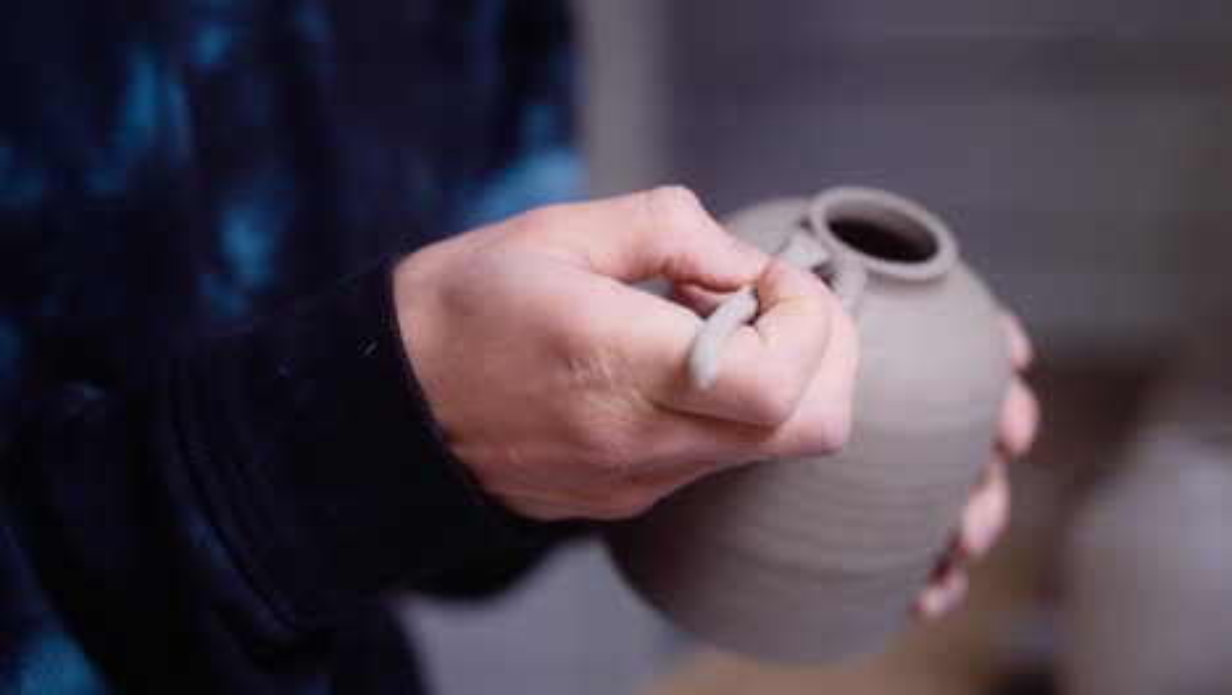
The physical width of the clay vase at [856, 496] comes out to 9.0 cm.
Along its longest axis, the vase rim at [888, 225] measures 4.0 cm.
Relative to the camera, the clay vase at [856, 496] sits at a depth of 40.3 cm.
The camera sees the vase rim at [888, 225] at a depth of 42.5 cm.
